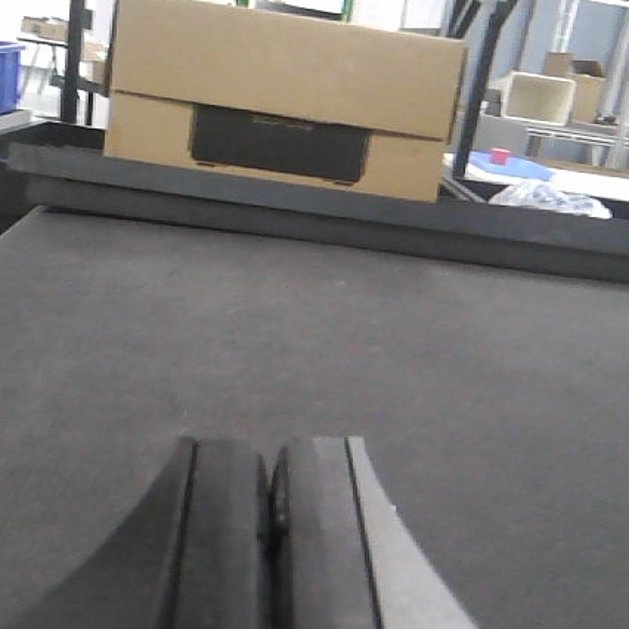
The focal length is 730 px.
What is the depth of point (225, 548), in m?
0.090
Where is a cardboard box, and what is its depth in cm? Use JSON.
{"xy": [245, 90], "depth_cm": 95.6}
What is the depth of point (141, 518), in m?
0.095
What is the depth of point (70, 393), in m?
0.518
